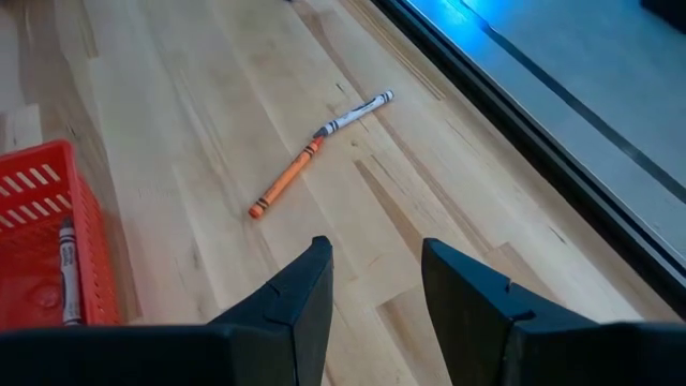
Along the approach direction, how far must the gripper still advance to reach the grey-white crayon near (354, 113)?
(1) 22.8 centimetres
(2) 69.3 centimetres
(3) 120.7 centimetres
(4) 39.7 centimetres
1
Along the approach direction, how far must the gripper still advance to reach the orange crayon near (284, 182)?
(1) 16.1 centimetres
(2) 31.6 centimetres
1
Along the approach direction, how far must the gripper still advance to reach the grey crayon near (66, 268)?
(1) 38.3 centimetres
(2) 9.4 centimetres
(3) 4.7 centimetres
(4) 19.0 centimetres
2
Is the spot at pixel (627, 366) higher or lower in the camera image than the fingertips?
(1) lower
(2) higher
1
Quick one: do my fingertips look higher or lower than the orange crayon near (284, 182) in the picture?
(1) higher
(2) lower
2
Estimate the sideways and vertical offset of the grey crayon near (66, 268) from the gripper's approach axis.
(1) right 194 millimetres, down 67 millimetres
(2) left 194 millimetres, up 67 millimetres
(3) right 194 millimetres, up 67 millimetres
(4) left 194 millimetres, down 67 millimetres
4
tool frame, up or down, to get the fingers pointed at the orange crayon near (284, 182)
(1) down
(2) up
1
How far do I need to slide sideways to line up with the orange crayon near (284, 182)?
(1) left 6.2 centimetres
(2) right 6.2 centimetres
1
